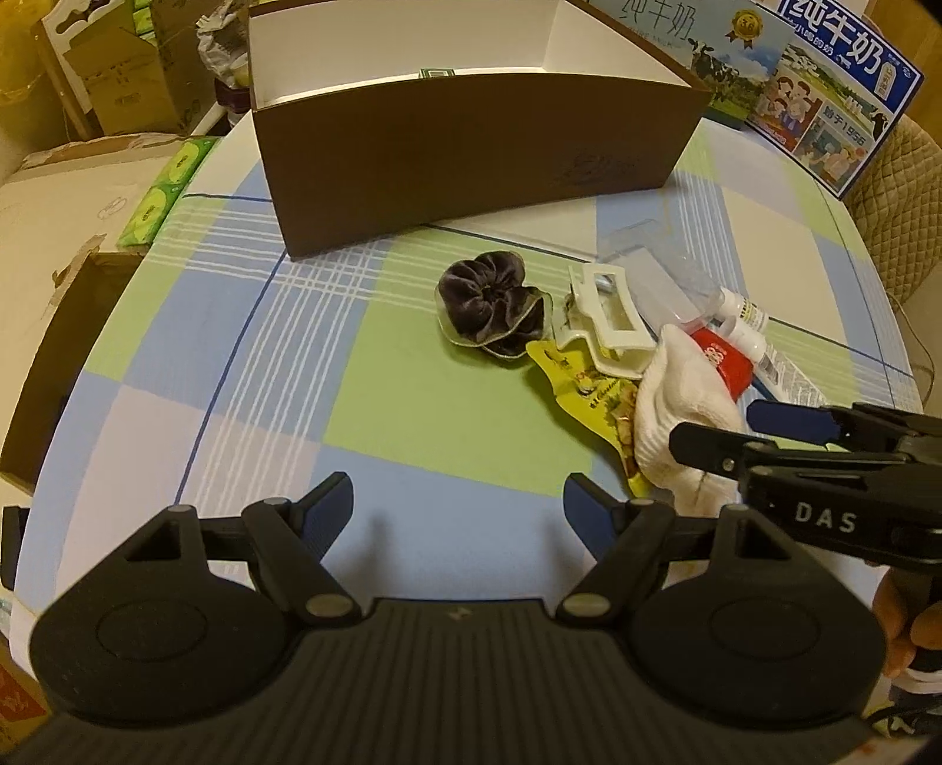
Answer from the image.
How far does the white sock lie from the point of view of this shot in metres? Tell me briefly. Depth: 0.215 m.
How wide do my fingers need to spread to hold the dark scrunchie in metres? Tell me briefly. It measures about 0.054 m.
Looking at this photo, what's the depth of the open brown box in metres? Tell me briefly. Approximately 0.258 m.
